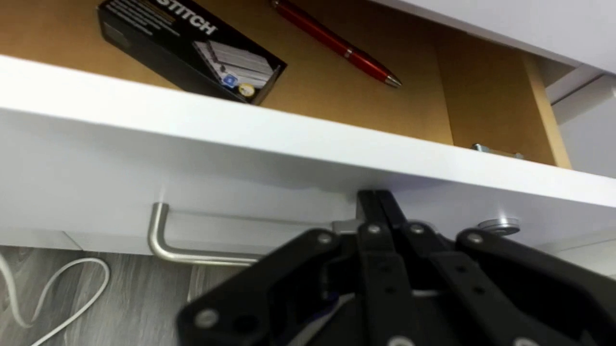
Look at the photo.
Comparing how far the red pen located at (337, 43) and the black box located at (193, 58) are from the camera, the nearer is the black box.
The spot at pixel (272, 89) has a depth from the camera of 27.0 centimetres.
Of the spot at pixel (266, 321) and the spot at pixel (391, 31), nearest the camera position is the spot at pixel (266, 321).
The camera is separated from the spot at pixel (89, 182) by 14.2 centimetres.
The spot at pixel (61, 255) appears at a camera distance of 77.1 centimetres.
Measured from the camera, the spot at pixel (129, 276) is 79.7 centimetres away.
The distance from the camera to the spot at pixel (131, 316) is 77.0 centimetres.
